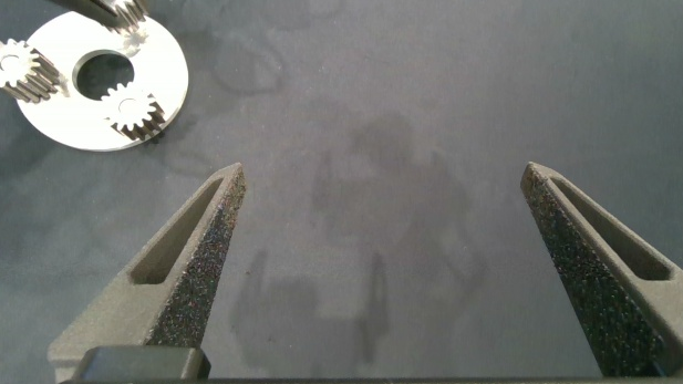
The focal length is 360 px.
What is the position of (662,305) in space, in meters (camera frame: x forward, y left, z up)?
(0.068, -0.063, -0.022)

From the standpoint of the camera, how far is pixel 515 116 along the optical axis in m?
0.38

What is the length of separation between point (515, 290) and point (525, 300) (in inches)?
0.52

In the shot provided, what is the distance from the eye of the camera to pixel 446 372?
310mm

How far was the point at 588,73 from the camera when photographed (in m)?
0.40

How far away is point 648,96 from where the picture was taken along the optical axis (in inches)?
16.09

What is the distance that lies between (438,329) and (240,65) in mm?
307

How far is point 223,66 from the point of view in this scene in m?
0.35

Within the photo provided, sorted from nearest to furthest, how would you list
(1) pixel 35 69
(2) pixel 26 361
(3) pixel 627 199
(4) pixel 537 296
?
(2) pixel 26 361 → (1) pixel 35 69 → (4) pixel 537 296 → (3) pixel 627 199

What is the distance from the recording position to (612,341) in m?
0.08

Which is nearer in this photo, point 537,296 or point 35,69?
point 35,69

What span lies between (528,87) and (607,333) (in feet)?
1.21

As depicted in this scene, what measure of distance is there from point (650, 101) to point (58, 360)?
1.815 feet

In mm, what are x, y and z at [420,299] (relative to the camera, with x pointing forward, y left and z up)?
(321, -71, -96)

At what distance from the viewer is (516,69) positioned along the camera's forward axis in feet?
1.28

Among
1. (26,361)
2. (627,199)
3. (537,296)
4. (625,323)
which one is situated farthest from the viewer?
(627,199)

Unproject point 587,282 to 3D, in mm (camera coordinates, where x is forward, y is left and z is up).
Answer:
(88, -62, -23)

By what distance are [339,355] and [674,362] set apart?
0.27m

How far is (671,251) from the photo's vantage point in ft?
1.20

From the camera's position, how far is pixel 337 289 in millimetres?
313

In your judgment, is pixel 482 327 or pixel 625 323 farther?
pixel 482 327

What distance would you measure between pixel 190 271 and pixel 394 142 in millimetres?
289

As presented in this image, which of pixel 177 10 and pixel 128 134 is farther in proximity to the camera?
pixel 177 10
